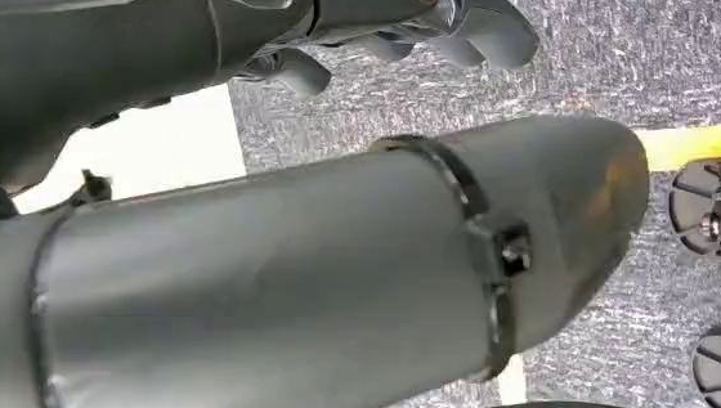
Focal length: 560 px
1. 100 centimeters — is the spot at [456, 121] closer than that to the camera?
yes
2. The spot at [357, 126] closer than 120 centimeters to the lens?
yes
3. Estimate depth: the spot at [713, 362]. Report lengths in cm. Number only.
46.9
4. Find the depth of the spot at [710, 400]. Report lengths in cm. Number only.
48.0
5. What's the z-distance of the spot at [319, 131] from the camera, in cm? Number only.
76.8
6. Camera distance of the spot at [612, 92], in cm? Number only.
48.9
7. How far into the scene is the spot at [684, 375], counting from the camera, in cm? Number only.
50.0
